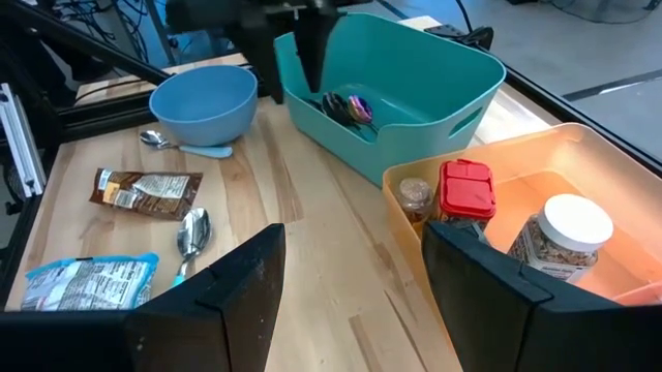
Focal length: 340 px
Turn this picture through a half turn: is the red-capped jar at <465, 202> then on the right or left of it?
left
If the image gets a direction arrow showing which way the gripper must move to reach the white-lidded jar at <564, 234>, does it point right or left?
right
